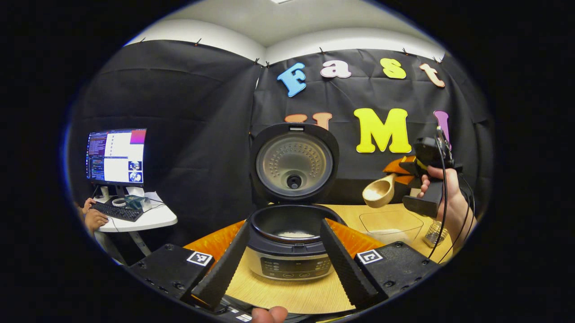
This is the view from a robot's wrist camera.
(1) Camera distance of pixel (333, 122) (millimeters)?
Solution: About 780 millimeters from the camera.
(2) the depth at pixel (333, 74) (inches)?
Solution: Roughly 29.9 inches.
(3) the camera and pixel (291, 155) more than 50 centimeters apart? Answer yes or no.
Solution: no
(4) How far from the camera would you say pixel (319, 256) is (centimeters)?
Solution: 16.5 centimeters from the camera.
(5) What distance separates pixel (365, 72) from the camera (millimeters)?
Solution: Roughly 641 millimeters from the viewpoint.
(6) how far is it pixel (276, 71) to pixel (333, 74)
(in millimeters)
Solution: They're about 505 millimeters apart.
